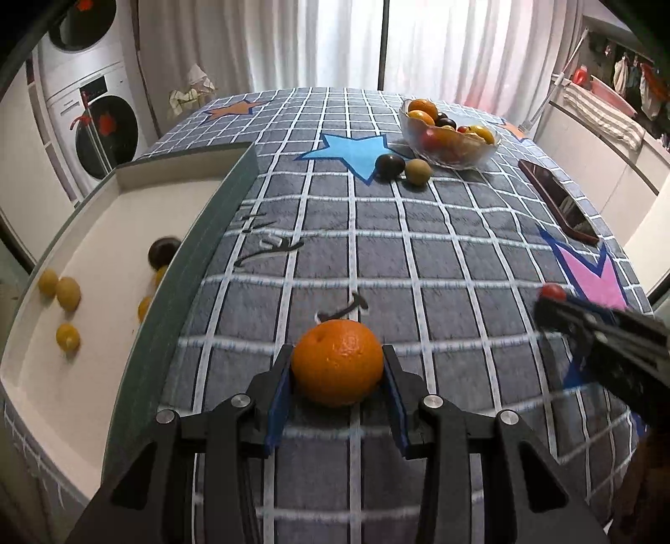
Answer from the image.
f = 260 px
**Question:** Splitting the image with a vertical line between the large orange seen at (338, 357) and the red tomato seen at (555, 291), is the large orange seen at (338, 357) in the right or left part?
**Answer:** left

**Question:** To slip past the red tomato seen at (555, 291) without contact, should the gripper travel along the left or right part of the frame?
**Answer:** left

